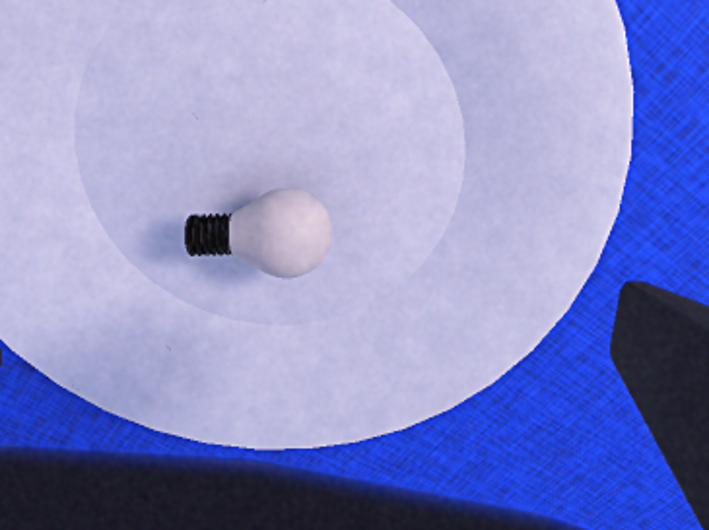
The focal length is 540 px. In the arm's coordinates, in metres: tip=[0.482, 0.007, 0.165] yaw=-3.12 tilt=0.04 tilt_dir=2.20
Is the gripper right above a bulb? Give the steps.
Bulb: pixel (267, 233)
Going straight down, the gripper lands at: (323, 143)
Gap right in the image: about -0.017 m
Gap up in the image: about -0.020 m
Image right, in the arm's axes = (cos(yaw), sin(yaw)) = (cos(-3.12), sin(-3.12)) = (-1.000, -0.022)
Image up, in the arm's axes = (-sin(yaw), cos(yaw)) = (0.022, -1.000)
Move = gap right * image right + gap up * image up = -0.017 * (-1.000, -0.022) + (-0.020) * (0.022, -1.000) = (0.017, 0.020) m
Target = tip + move = (0.482, 0.007) + (0.017, 0.020) = (0.499, 0.027) m
Distance to move = sqrt(0.017^2 + 0.020^2) = 0.026 m
Lined up (within 0.02 m)? 0.026 >= 0.02, so no
